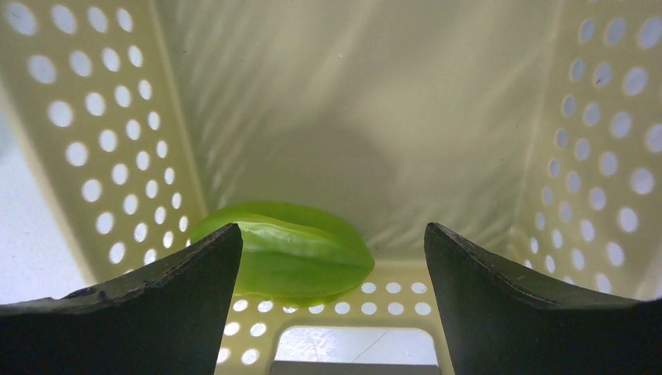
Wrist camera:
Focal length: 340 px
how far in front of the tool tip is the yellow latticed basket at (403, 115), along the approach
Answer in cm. About 5.9 cm
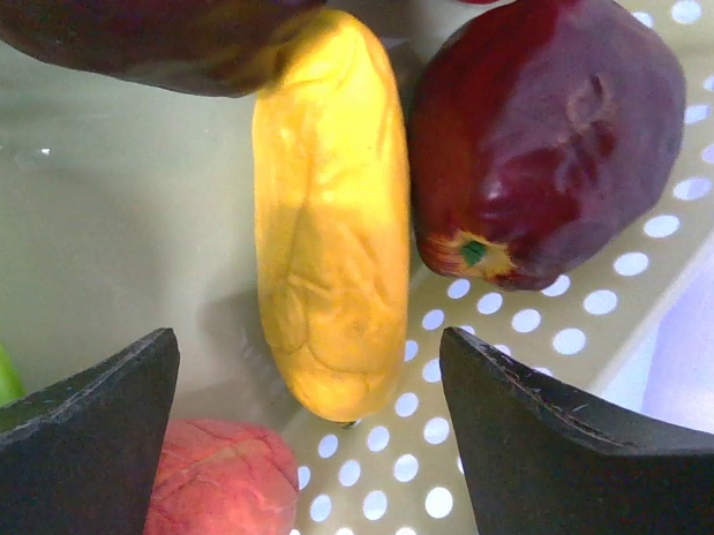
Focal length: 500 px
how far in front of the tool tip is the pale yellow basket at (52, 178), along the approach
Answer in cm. About 2.8 cm
